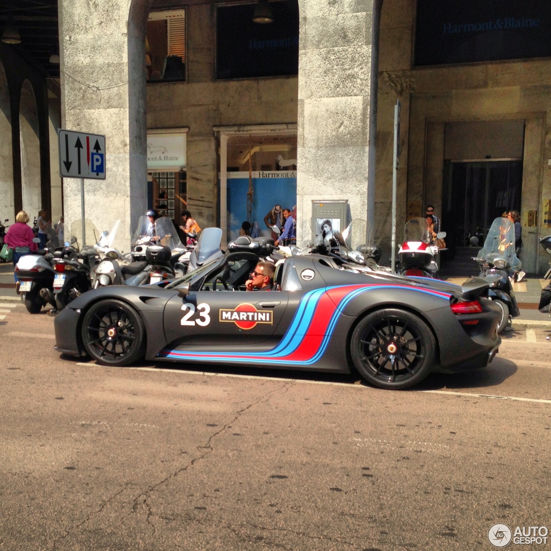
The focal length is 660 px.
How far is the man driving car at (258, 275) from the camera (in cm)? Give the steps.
Opposite edges: (245, 282), (272, 282)
Physical size ≈ 28.4 cm
Size in pixels = 272 - 245 = 27 px
Depth = focal length · physical size / size in pixels = 660 · 28.4 / 27 = 694.2 cm
